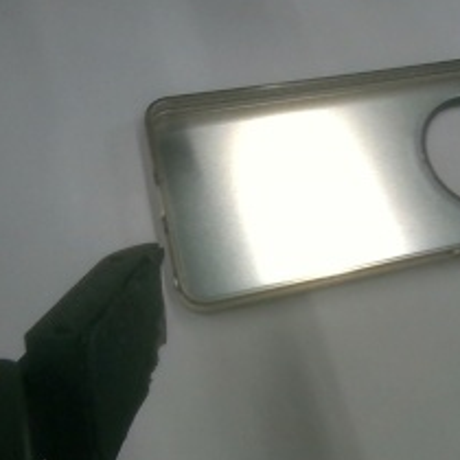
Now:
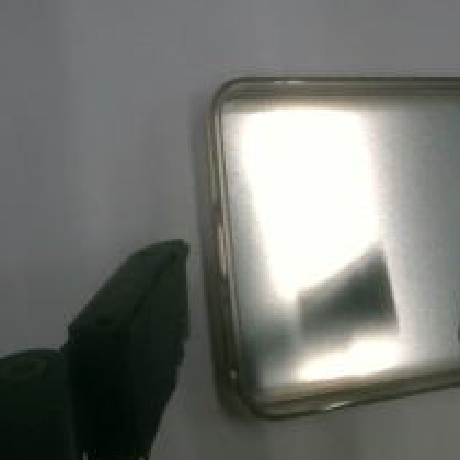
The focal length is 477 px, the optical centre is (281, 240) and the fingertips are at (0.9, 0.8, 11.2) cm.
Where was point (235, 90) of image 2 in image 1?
[160, 108]
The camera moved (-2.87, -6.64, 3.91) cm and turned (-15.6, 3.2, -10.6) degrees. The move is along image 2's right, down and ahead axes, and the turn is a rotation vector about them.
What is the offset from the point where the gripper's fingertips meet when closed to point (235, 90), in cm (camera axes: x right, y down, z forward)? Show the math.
In image 1: (160, 108)
Lens distortion: small
Without the rotation = (160, 108) rotated by (15.6, -3.2, 10.6) degrees = (157, -77)
Disparity in y = -77 - 90 = -167 px
Pixels from centre = -77 - 240 = -317 px
Depth = (focal length × move down - pixels from centre × move ahead) / disparity = (477 × (-6.64) - (-317) × 3.91) / (-167) = (-3167.28 - (-1239.47)) / (-167) = -1927.81 / (-167) = 11.5 cm
Right of the camera = (x - centre x) × depth / focal length = (235 - 281) × 11.5 / 477 = -1.1 cm
Down from the camera = (y - centre y) × depth / focal length = (90 - 240) × 11.5 / 477 = -3.6 cm
Offset = (right, down, depth) - fingertips = (-1.1, -3.6, 11.5) - (0.9, 0.8, 11.2) = (-2.0, -4.4, 0.3) cm
Between the fingers? no
